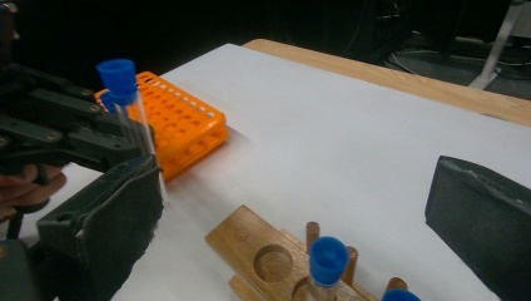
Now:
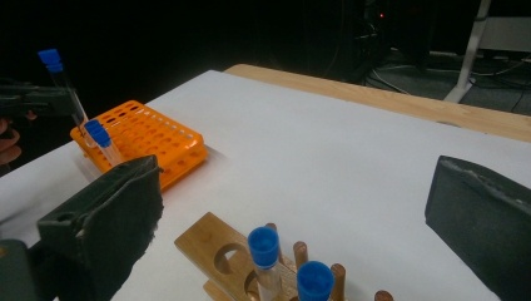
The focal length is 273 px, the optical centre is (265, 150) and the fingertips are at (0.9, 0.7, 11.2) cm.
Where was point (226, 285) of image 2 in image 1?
[268, 294]
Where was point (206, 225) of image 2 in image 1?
[240, 220]
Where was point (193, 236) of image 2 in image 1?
[227, 232]
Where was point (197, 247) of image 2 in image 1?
[232, 246]
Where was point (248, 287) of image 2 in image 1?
[294, 298]
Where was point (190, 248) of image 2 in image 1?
[225, 247]
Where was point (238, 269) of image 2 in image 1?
[282, 276]
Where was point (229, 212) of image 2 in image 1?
[254, 201]
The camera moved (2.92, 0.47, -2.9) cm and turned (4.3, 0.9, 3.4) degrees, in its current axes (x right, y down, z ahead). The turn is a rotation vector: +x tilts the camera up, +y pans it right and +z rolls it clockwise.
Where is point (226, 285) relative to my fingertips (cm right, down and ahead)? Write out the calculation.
Same point in image 1: (268, 294)
Lens distortion: small
With the camera's turn undone = (268, 294) rotated by (-4.3, -0.9, -3.4) degrees = (273, 321)
Shift in x = 273 − 226 = 47 px
Pixels from centre = 273 − 265 = 8 px
Depth = (focal length × move right − pixels from centre × move ahead) / shift = (273 × 2.92 − 8 × (-2.9)) / 47 = (797.16 − (-23.2)) / 47 = 820.36 / 47 = 17.5 cm
Right of the camera = (x − centre x) × depth / focal length = (226 − 265) × 17.5 / 273 = -2.5 cm
Down from the camera = (y − centre y) × depth / focal length = (285 − 150) × 17.5 / 273 = 8.7 cm
From the fingertips = (right, down, depth) − fingertips = (-2.5, 8.7, 17.5) − (0.9, 0.7, 11.2) = (-3.4, 8.0, 6.3) cm
Between the fingers? no
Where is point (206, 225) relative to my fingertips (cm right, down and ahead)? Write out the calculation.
Same point in image 1: (240, 220)
Lens distortion: small
With the camera's turn undone = (240, 220) rotated by (-4.3, -0.9, -3.4) degrees = (240, 244)
Shift in x = 240 − 206 = 34 px
Pixels from centre = 240 − 265 = -25 px
Depth = (focal length × move right − pixels from centre × move ahead) / shift = (273 × 2.92 − (-25) × (-2.9)) / 34 = (797.16 − 72.5) / 34 = 724.66 / 34 = 21.3 cm
Right of the camera = (x − centre x) × depth / focal length = (206 − 265) × 21.3 / 273 = -4.6 cm
Down from the camera = (y − centre y) × depth / focal length = (225 − 150) × 21.3 / 273 = 5.9 cm
From the fingertips = (right, down, depth) − fingertips = (-4.6, 5.9, 21.3) − (0.9, 0.7, 11.2) = (-5.5, 5.2, 10.1) cm
Between the fingers? no
